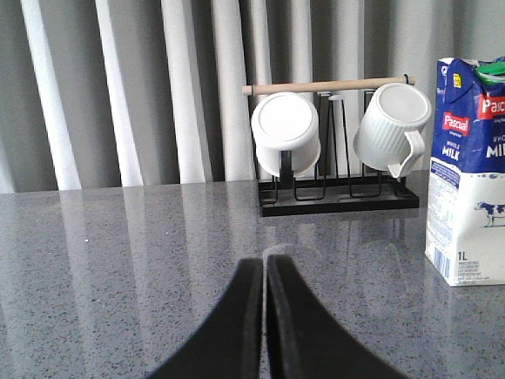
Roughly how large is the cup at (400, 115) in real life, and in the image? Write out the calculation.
True size ≈ 11.8 cm
Opposite edges: (378, 169), (413, 87)
Size in the image = √((413 − 378)² + (169 − 87)²) = 89 px
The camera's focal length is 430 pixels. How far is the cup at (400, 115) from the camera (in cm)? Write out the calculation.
Depth = focal length × true size ÷ size in the image = 430 × 11.8 ÷ 89 = 57.0 cm
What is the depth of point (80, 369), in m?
0.318
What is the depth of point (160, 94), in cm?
77.5
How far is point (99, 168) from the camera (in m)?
0.799
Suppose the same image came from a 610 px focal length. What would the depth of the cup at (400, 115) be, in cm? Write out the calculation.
Depth = focal length × true size ÷ size in the image = 610 × 11.8 ÷ 89 = 80.9 cm
